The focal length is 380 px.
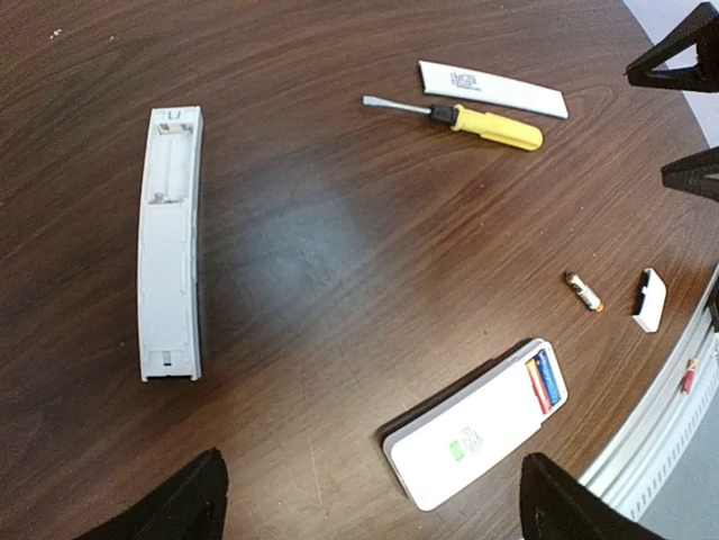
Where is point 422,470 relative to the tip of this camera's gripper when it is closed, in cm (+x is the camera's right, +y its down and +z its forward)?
(3.0, 5.9, 11.0)

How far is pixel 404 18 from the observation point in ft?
0.858

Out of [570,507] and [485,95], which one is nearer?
[570,507]

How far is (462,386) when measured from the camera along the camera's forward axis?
0.775ft

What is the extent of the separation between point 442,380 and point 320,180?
14.6 centimetres

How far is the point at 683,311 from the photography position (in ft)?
1.085

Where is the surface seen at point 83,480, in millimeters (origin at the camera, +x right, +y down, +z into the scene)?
(-172, 119, 160)

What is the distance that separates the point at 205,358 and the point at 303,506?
0.348 feet

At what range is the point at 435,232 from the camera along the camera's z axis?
24.3cm

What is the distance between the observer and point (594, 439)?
0.268 m

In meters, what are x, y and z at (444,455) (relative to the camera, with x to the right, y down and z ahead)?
(0.044, 0.104, 0.209)

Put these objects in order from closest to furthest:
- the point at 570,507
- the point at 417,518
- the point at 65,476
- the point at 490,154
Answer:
1. the point at 570,507
2. the point at 65,476
3. the point at 417,518
4. the point at 490,154

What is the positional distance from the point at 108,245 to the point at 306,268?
0.120 m

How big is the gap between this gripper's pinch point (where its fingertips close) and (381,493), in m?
0.144

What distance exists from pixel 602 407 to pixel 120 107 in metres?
0.434

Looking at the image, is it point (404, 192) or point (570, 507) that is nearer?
point (570, 507)

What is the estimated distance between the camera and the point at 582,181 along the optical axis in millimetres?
295

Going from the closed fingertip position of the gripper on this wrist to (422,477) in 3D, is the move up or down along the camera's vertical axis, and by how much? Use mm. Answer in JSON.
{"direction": "down", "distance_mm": 64}

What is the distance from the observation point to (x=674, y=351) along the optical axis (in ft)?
1.043

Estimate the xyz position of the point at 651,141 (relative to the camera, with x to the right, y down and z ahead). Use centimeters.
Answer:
(33.9, -16.9, 35.0)

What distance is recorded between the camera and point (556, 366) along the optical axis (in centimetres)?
24.6

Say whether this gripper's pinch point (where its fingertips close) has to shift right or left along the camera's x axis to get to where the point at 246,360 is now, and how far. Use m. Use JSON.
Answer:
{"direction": "left", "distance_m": 0.070}

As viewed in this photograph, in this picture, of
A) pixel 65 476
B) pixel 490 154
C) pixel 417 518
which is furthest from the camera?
pixel 490 154

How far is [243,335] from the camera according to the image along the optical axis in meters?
0.201

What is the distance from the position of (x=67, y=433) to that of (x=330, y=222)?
0.208 m

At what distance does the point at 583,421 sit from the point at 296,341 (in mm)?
240
